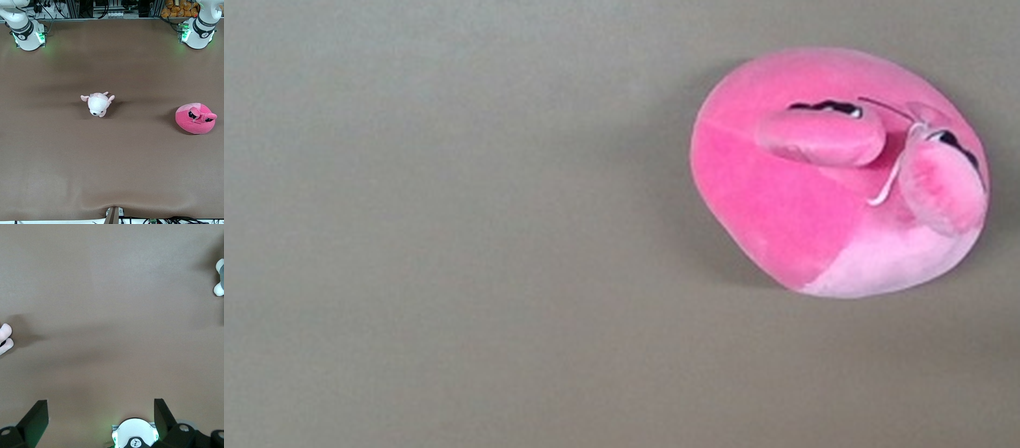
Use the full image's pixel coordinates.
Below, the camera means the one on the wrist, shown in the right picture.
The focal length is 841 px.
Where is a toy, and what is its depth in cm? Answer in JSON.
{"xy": [841, 171], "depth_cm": 42.7}
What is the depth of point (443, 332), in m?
0.635
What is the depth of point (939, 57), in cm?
55.7
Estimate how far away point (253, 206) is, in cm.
62.4
